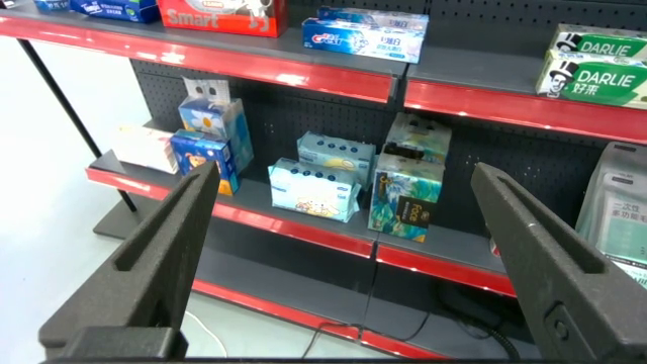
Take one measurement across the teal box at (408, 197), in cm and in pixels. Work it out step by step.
Physical size: about 12.9 cm
Opposite edges: (373, 189), (435, 204)
Size in pixels = sqrt((435 - 373)^2 + (204 - 189)^2) = 64 px
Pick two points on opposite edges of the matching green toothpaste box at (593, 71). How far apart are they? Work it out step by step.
Physical size: about 5.9 cm
Opposite edges: (590, 101), (596, 54)
Size in pixels = sqrt((596 - 590)^2 + (101 - 54)^2) = 47 px
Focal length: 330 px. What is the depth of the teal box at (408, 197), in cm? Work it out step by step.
Depth = focal length * physical size / size in pixels = 330 * 12.9 / 64 = 66.5 cm
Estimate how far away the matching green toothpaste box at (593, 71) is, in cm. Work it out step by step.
Depth = focal length * physical size / size in pixels = 330 * 5.9 / 47 = 41.4 cm
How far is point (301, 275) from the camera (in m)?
1.106
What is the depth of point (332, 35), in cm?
54.2
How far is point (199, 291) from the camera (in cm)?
115.6
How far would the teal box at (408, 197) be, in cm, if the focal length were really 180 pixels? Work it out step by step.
Depth = focal length * physical size / size in pixels = 180 * 12.9 / 64 = 36.3 cm
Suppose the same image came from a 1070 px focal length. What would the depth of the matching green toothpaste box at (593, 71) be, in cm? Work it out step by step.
Depth = focal length * physical size / size in pixels = 1070 * 5.9 / 47 = 134.3 cm
